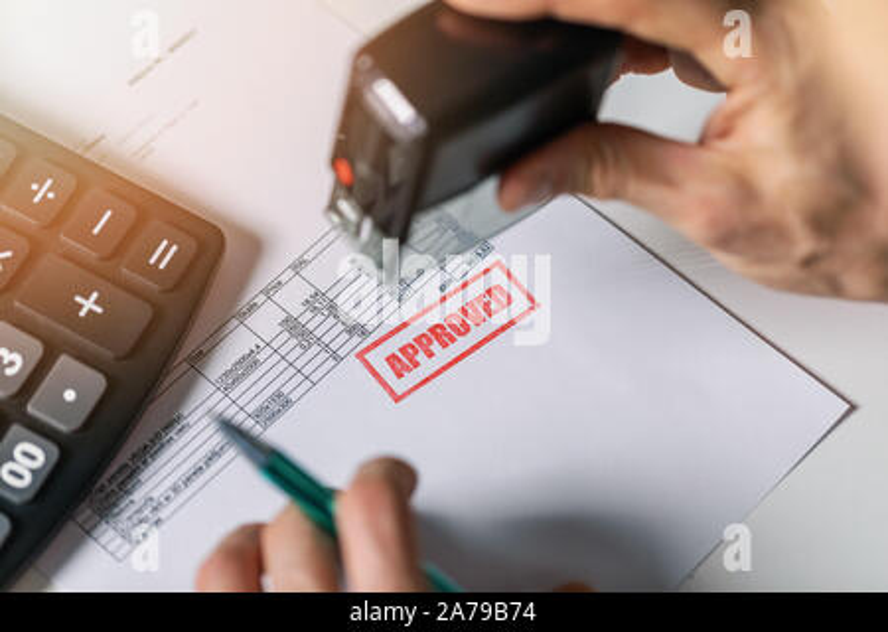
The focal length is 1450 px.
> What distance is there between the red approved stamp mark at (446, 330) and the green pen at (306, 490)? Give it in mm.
77
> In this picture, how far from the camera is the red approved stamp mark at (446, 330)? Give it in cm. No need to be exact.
41
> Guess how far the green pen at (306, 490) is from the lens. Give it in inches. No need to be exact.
14
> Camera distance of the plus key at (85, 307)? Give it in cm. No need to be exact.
38
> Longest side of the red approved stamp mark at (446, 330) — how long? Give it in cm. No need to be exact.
5
